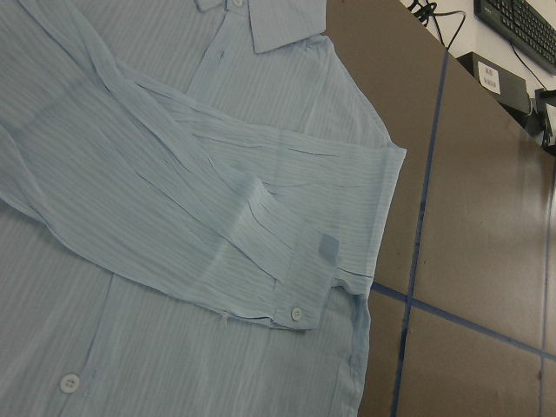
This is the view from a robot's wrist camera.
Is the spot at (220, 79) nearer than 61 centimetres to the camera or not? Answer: yes
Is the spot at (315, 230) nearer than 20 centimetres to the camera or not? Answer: no
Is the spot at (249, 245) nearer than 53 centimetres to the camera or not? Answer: yes
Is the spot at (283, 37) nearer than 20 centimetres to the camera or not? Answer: no
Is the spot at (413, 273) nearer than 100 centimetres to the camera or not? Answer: yes
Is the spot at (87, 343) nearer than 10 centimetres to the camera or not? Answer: no
